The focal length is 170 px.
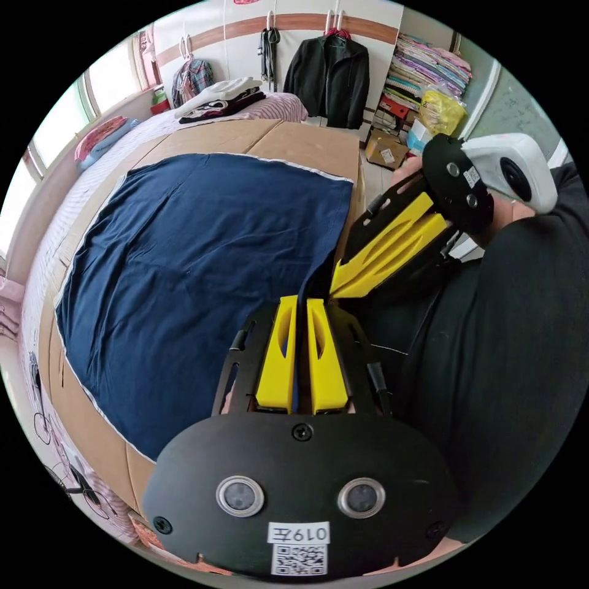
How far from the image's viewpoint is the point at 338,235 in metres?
0.25

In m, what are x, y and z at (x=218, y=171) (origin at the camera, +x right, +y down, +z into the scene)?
(-0.168, -0.276, 0.290)

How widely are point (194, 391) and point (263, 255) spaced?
0.21 meters

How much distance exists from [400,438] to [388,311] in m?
0.18

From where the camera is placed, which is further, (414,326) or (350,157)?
(350,157)

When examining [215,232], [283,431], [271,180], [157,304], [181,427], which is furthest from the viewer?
[271,180]

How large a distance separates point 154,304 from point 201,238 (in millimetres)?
124

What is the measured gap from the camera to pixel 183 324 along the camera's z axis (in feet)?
0.67

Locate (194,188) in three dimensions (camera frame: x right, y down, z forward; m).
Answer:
(-0.209, -0.227, 0.275)

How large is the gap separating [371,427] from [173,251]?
1.041ft

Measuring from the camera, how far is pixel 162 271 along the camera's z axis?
0.22 meters

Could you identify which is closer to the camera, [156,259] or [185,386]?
[185,386]

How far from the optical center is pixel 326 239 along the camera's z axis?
0.25 metres

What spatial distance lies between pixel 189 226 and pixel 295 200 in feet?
0.62

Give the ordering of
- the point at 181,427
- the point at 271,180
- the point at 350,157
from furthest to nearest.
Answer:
1. the point at 350,157
2. the point at 271,180
3. the point at 181,427

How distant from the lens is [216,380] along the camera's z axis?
18.9cm

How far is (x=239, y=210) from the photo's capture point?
25.9cm

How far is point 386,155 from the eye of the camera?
1.23 metres

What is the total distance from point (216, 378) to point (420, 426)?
237 mm

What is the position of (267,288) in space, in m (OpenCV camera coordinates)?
(-0.038, -0.014, 0.223)

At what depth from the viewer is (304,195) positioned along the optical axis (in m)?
0.28

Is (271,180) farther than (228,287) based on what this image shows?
Yes

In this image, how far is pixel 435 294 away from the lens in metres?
0.16
